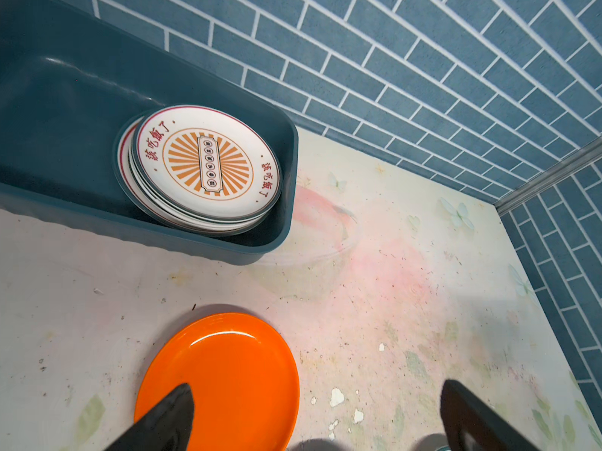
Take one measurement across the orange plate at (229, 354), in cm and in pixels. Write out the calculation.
Physical size ≈ 15.0 cm
Opposite edges: (142, 381), (298, 381)
Size in the image = 298 - 142 = 156 px
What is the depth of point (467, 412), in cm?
7.6
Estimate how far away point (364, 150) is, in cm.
61.6
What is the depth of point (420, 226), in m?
0.558
